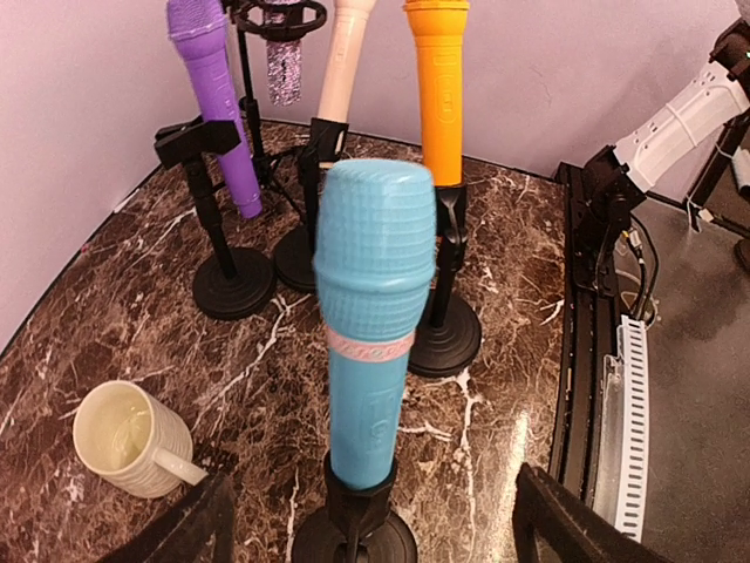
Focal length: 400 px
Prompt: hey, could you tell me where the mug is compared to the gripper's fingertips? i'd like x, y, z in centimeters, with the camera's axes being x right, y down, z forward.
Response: -23.8, 10.4, 24.5

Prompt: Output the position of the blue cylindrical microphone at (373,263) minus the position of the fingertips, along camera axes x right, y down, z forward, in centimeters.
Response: 0.0, -6.0, 3.8

